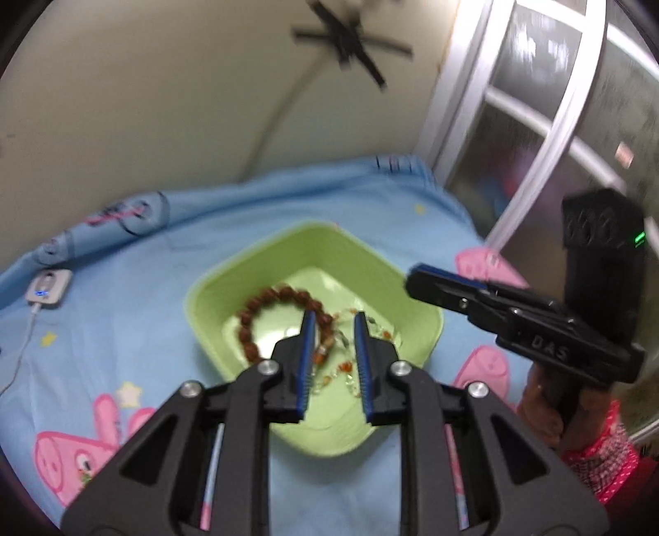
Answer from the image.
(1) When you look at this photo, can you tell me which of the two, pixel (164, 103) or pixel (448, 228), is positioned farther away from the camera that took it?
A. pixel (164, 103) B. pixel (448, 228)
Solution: B
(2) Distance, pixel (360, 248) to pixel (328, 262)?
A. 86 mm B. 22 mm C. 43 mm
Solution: C
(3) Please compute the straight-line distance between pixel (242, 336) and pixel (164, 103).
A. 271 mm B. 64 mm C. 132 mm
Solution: A
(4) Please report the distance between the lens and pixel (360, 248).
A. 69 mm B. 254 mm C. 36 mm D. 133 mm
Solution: B
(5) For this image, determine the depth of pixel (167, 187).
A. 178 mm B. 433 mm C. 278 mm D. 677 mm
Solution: C
